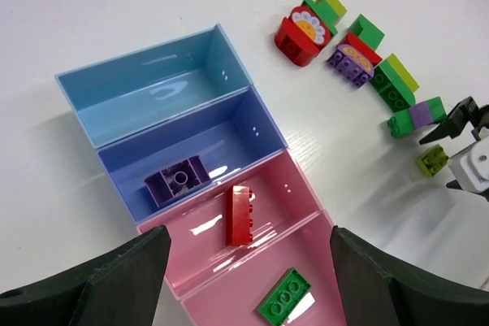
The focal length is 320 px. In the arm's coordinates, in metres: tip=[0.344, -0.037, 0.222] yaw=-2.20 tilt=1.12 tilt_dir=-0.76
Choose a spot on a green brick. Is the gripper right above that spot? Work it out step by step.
Green brick: at (291, 289)
Going straight down, the gripper lands at: (205, 256)
Error right in the image ~ 0.099 m
Error up in the image ~ -0.036 m
Image right, in the arm's axes = (cos(yaw), sin(yaw)) = (cos(-2.20), sin(-2.20)) = (-0.589, -0.808)
Image up, in the arm's axes = (-sin(yaw), cos(yaw)) = (0.808, -0.589)
Move = error right * image right + error up * image up = 0.099 * (-0.589, -0.808) + (-0.036) * (0.808, -0.589) = (-0.087, -0.059) m
New position = tip + move = (0.344, -0.037) + (-0.087, -0.059) = (0.257, -0.096) m
Length of the move = sqrt((-0.087)**2 + (-0.059)**2) = 0.105 m
Lined up (within 0.02 m)? 0.105 >= 0.02, so no
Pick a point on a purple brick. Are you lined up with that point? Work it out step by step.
Purple brick: at (419, 113)
Going straight down, the gripper lands at: (205, 256)
Error right in the image ~ 0.278 m
Error up in the image ~ 0.191 m
Image right, in the arm's axes = (cos(yaw), sin(yaw)) = (cos(-2.20), sin(-2.20)) = (-0.589, -0.808)
Image up, in the arm's axes = (-sin(yaw), cos(yaw)) = (0.808, -0.589)
Move = error right * image right + error up * image up = 0.278 * (-0.589, -0.808) + 0.191 * (0.808, -0.589) = (-0.009, -0.337) m
New position = tip + move = (0.344, -0.037) + (-0.009, -0.337) = (0.335, -0.374) m
Length of the move = sqrt((-0.009)**2 + (-0.337)**2) = 0.337 m
Lined up (within 0.02 m)? 0.337 >= 0.02, so no
